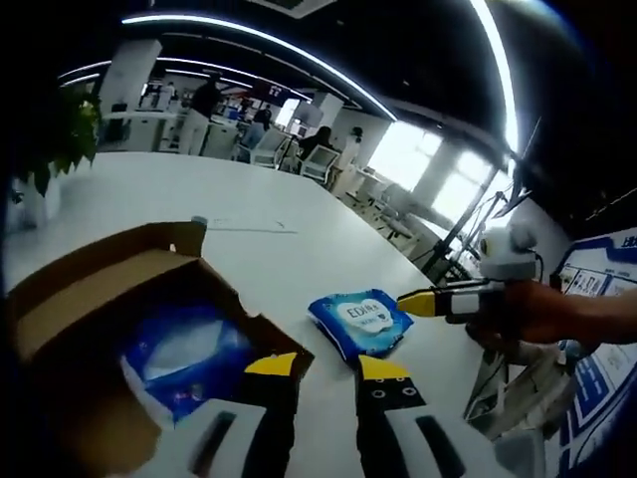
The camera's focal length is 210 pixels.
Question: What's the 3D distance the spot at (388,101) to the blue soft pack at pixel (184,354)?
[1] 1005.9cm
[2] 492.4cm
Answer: 2

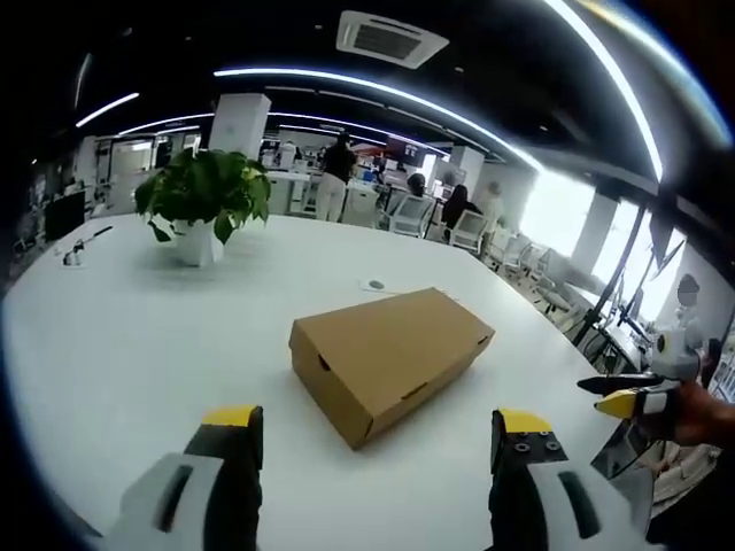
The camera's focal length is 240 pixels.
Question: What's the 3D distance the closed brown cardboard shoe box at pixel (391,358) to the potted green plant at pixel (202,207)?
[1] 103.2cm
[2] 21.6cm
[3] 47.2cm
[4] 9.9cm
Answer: 3

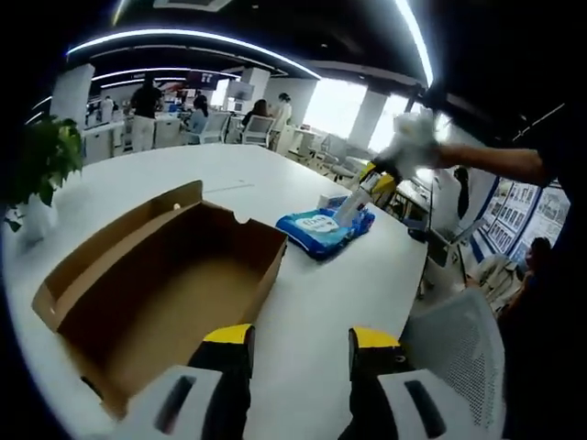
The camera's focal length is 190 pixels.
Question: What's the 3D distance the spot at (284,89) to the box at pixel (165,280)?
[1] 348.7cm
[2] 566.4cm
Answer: 2

